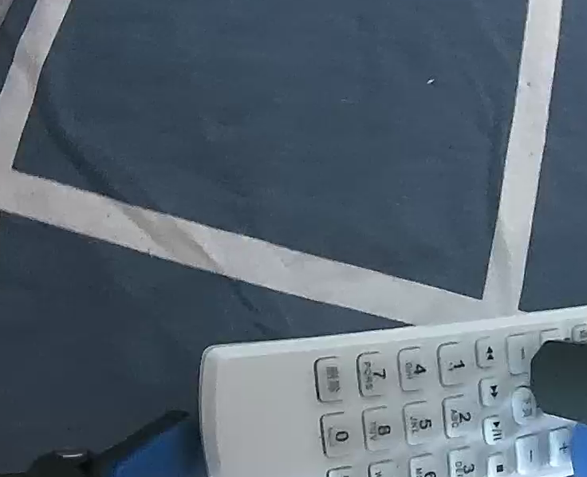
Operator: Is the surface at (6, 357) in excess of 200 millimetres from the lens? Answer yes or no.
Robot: no
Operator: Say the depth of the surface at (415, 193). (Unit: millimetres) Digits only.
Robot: 199
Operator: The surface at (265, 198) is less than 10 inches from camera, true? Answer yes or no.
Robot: yes
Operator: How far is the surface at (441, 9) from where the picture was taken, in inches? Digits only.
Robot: 8.1
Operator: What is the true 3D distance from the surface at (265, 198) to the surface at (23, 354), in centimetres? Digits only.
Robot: 9.1
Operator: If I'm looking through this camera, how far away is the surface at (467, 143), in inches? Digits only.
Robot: 8.0
